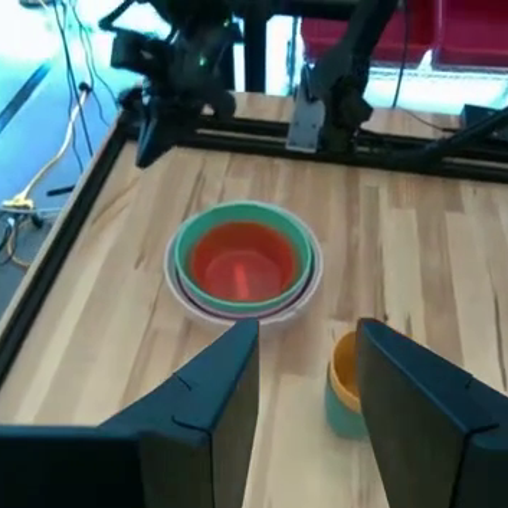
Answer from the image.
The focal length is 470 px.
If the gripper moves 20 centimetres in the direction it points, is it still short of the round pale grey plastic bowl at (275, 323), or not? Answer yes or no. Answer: yes
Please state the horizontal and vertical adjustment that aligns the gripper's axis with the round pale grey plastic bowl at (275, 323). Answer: right by 0.3 centimetres, down by 17.1 centimetres
